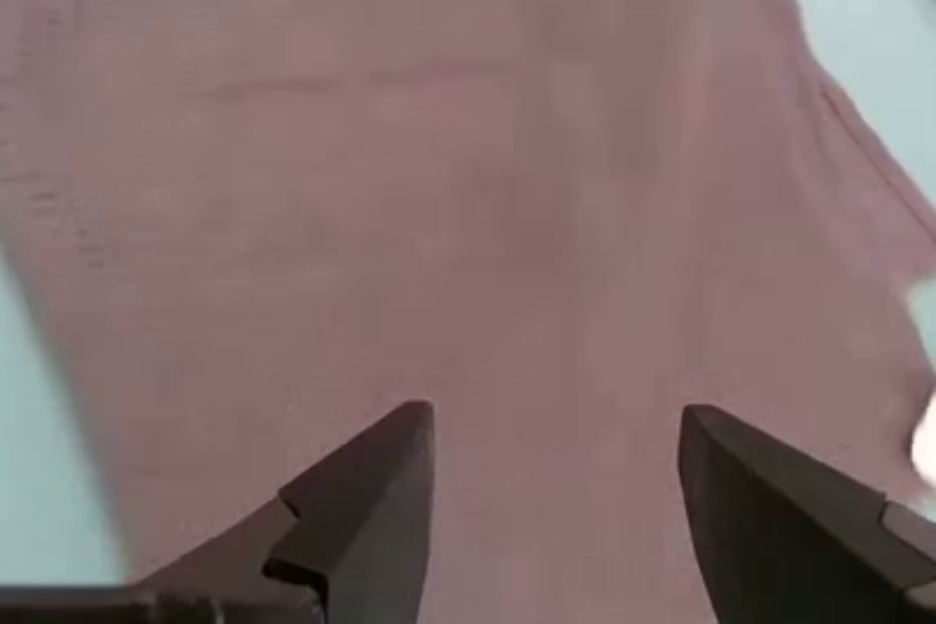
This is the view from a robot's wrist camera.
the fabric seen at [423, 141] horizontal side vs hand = left
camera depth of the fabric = 287 mm
